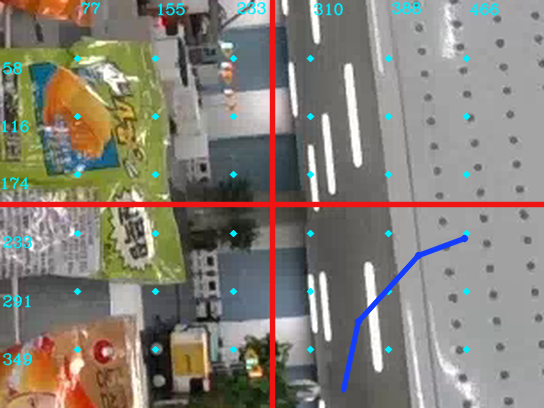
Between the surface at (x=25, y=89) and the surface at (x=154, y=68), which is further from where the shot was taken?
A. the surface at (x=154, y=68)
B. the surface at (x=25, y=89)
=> A
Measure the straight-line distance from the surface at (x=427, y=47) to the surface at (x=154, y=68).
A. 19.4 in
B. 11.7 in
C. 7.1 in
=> C
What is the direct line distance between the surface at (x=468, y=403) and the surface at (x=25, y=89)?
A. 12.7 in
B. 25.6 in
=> A
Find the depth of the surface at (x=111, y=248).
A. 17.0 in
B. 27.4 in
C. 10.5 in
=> A
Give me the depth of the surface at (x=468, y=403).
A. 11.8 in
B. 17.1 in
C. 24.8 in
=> B
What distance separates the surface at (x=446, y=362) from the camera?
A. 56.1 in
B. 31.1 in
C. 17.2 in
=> C
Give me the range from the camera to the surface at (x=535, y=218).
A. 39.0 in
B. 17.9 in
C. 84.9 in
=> B
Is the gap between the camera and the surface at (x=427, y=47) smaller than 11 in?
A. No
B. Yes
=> A
